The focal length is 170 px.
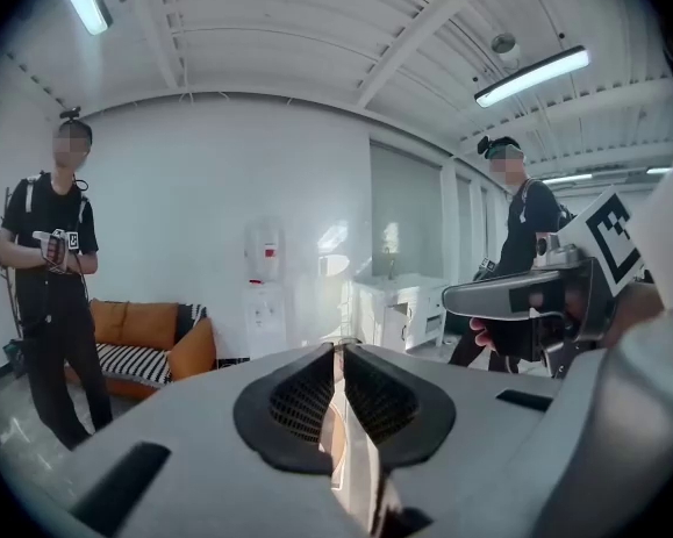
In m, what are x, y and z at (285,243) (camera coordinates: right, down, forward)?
(-0.471, -0.233, 1.562)

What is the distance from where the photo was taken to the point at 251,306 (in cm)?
121.2

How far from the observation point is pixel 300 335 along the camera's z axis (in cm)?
170.4

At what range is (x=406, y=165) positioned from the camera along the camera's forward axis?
2.172 meters

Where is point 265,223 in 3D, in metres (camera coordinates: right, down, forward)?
(-0.542, -0.343, 1.255)

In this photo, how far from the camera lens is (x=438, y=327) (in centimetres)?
182.7

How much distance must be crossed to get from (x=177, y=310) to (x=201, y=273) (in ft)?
1.286

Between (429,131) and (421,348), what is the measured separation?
293.0 centimetres

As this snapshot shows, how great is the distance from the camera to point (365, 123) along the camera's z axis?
5.659 feet

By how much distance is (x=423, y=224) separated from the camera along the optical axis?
2394mm

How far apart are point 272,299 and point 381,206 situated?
1648mm

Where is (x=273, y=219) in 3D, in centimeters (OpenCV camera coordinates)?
(-57.2, -45.2, 150.2)

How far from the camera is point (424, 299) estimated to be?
162.4cm

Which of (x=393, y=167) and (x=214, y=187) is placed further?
(x=393, y=167)

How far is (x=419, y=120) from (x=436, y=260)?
207.2cm

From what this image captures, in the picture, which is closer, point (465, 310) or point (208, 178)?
point (465, 310)

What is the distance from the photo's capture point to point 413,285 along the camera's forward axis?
172.3cm

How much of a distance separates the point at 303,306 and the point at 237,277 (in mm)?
675

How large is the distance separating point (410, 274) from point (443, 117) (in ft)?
7.144

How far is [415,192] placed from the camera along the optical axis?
89.67 inches

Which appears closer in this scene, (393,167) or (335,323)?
(335,323)

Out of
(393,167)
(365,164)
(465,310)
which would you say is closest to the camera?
(465,310)

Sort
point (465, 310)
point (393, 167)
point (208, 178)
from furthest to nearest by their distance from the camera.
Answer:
point (393, 167) → point (208, 178) → point (465, 310)
